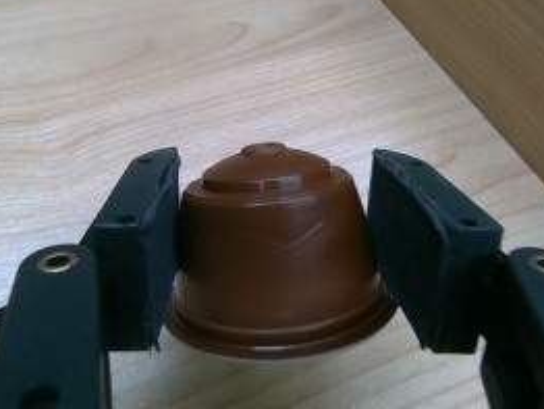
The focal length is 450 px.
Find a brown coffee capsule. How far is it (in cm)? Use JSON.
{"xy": [281, 297], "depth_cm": 7.5}
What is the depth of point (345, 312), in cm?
7.7
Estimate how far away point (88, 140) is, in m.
0.163
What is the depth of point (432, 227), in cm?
6.7
